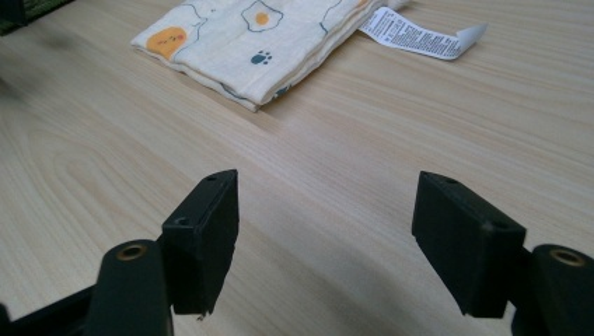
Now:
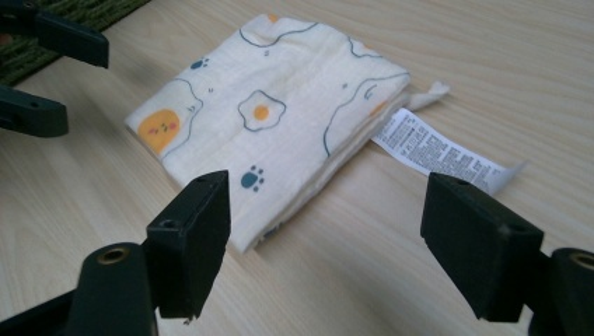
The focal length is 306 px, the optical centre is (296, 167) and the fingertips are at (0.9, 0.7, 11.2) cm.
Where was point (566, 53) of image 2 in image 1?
out of view
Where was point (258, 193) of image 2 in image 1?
[268, 64]
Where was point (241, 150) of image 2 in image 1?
[247, 44]
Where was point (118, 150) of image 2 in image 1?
[125, 65]
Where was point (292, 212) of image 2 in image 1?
[299, 76]
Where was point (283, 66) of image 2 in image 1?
out of view
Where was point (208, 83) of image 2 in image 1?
[210, 5]
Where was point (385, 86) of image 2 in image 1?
out of view
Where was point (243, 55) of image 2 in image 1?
out of view
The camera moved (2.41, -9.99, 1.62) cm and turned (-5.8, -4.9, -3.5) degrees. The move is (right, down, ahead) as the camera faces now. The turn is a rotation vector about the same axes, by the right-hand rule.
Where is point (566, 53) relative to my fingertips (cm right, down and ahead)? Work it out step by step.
In image 1: out of view, so can't triangulate
Depth by eye ≈ 20.1 cm
Right of the camera ≈ 17.9 cm
Down from the camera ≈ -7.6 cm
From the fingertips = (right, down, depth) - fingertips = (17.9, -7.6, 20.1) - (0.9, 0.7, 11.2) = (17.0, -8.3, 8.9) cm
Would closing now pinch that exact spot? no
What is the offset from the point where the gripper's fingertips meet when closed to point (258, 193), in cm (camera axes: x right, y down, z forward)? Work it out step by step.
In image 1: (268, 64)
Lens distortion: small
Without the rotation = (268, 64) rotated by (5.8, 4.9, 3.5) degrees = (301, 28)
Parallax in y = 28 - 193 = -165 px
Pixels from centre = 28 - 167 = -139 px
Depth = (focal length × move down - pixels from centre × move ahead) / parallax = (306 × (-9.99) - (-139) × 1.62) / (-165) = (-3056.94 - (-225.18)) / (-165) = -2831.76 / (-165) = 17.2 cm
Right of the camera = (x - centre x) × depth / focal length = (258 - 296) × 17.2 / 306 = -2.1 cm
Down from the camera = (y - centre y) × depth / focal length = (193 - 167) × 17.2 / 306 = 1.5 cm
From the fingertips = (right, down, depth) - fingertips = (-2.1, 1.5, 17.2) - (0.9, 0.7, 11.2) = (-3.0, 0.8, 6.0) cm
Would closing now pinch that exact spot? no
